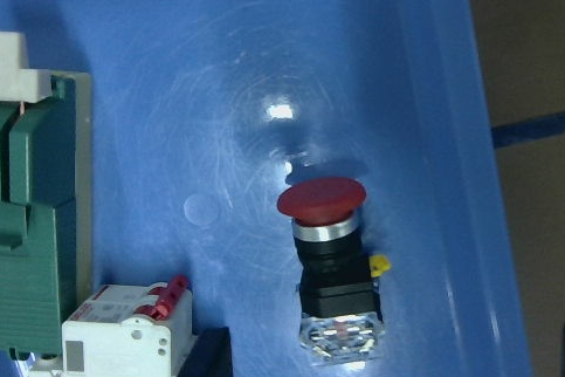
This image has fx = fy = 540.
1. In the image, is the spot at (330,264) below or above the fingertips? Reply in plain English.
In the image, the spot at (330,264) is above the fingertips.
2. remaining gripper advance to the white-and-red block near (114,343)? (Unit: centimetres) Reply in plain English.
Along the gripper's pointing direction, the white-and-red block near (114,343) lies ahead of the fingertips by 3.2 centimetres.
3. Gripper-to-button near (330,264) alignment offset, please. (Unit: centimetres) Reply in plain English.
To aim the arm at the button near (330,264), jog it 2.0 centimetres left and 1.0 centimetres up.
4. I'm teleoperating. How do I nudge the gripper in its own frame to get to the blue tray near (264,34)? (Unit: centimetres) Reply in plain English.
In the gripper frame, the offset from the fingertips to the blue tray near (264,34) is 4.4 centimetres left, 9.3 centimetres up and 5.2 centimetres forward.
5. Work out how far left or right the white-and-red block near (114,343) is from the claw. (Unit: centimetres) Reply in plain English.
Relative to the jaws, the side-to-side position of the white-and-red block near (114,343) is 9.7 centimetres left.
